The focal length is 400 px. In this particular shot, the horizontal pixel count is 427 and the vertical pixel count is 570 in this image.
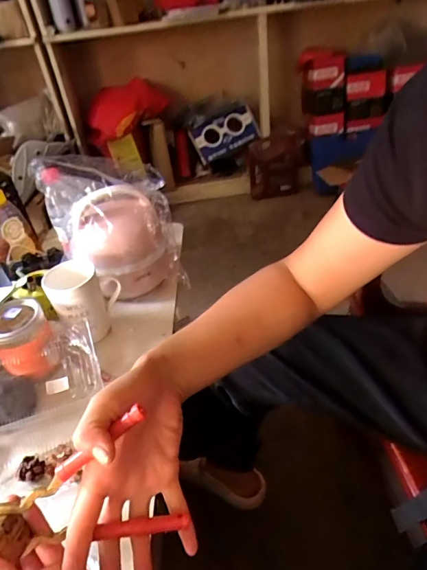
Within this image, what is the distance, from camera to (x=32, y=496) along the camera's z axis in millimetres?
308

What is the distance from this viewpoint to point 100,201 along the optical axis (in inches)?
29.30

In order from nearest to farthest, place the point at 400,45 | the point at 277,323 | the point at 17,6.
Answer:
1. the point at 277,323
2. the point at 17,6
3. the point at 400,45

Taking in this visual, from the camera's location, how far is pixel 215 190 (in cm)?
199.2

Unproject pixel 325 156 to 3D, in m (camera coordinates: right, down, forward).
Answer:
(0.544, -0.627, 1.967)

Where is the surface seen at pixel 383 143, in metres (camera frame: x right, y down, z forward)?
(0.126, -0.105, 0.299)

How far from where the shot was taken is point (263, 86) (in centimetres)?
187.0

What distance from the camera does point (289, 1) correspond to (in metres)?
1.60

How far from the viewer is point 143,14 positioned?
1.77 meters

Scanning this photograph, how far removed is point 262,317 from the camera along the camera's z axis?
42.8 centimetres

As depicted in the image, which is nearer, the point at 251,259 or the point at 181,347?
the point at 181,347

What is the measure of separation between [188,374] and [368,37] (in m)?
1.97

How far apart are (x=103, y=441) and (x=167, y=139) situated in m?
1.95

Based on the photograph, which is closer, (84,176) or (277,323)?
(277,323)

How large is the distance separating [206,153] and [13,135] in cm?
86.1

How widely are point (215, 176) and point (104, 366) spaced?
1619 mm

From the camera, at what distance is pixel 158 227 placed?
77.3 centimetres

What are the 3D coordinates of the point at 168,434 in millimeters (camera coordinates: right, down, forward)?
(-39, 130, 352)

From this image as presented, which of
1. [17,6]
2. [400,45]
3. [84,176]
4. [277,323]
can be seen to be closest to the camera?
[277,323]

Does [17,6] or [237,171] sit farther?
[237,171]

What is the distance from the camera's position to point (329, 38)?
1.80 metres

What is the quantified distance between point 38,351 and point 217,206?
4.857 feet

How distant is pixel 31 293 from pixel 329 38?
5.788 feet
